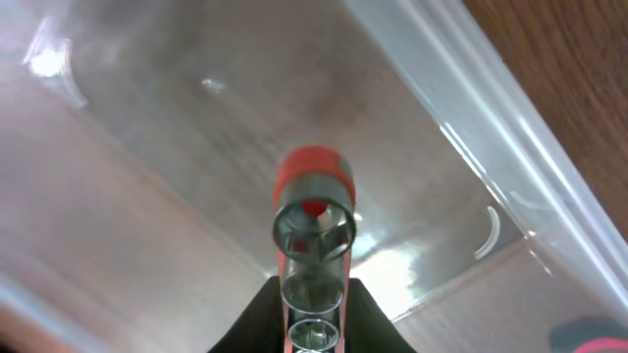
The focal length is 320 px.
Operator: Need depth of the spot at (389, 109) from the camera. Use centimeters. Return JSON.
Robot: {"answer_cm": 18}
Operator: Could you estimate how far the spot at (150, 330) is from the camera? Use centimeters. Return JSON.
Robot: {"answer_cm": 28}
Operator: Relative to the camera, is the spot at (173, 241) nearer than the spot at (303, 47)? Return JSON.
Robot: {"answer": false}
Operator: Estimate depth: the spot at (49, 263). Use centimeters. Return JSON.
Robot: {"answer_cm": 26}
